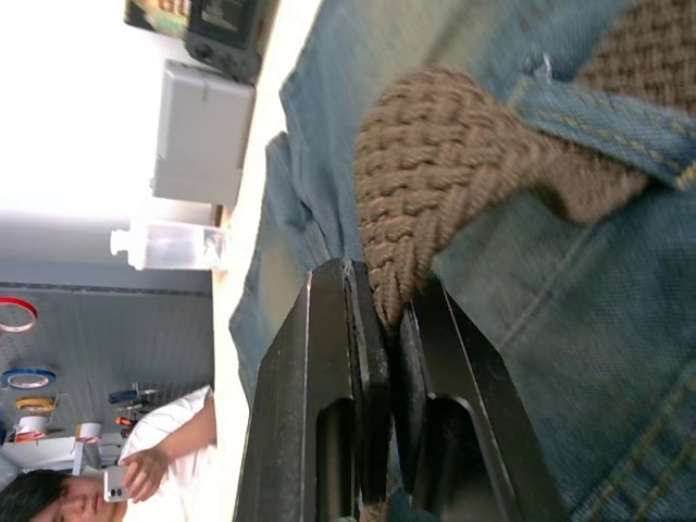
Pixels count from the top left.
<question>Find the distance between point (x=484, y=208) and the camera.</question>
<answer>7.0 centimeters</answer>
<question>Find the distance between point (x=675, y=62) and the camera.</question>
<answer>9.9 centimeters</answer>
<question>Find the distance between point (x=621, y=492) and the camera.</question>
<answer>10.8 centimeters</answer>
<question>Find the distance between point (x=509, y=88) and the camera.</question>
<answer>14.9 centimeters</answer>
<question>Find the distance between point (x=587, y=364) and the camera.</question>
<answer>12.1 centimeters</answer>
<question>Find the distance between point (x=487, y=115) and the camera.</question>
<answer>7.6 centimeters</answer>
